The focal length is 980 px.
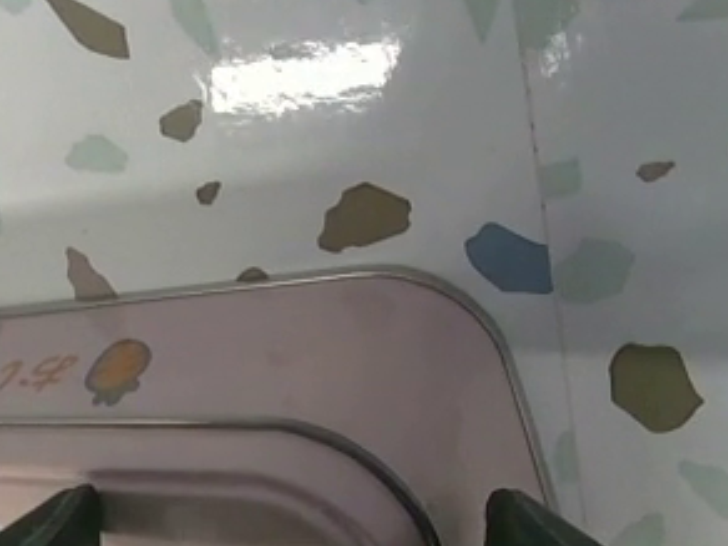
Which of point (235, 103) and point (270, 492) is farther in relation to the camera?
point (235, 103)

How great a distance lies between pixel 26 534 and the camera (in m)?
0.117

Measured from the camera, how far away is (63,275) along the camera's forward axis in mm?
204

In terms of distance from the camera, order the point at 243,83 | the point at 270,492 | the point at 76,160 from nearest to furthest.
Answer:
the point at 270,492
the point at 243,83
the point at 76,160

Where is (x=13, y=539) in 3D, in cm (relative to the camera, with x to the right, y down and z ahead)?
(-4.3, 3.2, 11.4)

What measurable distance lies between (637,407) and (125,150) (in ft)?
0.333

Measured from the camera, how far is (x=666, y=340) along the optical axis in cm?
16.1

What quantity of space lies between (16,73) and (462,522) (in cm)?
11.2

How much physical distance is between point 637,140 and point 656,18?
18 mm

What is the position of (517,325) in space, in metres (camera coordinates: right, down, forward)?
(0.026, 0.009, 0.170)

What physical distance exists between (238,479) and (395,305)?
0.151 ft

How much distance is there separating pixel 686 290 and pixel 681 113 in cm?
2.9

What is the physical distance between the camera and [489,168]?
0.513 feet

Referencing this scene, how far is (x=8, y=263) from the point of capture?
0.208 metres

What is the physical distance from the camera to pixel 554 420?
7.02 inches

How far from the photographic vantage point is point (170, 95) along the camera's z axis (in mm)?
170

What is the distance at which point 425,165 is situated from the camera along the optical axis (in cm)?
16.0

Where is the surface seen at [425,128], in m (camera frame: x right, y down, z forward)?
(0.009, -0.022, 0.157)

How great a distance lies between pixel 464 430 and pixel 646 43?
6.1 centimetres

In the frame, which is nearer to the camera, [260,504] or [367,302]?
[260,504]

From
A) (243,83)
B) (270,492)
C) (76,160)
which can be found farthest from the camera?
(76,160)

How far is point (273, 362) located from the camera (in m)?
0.156
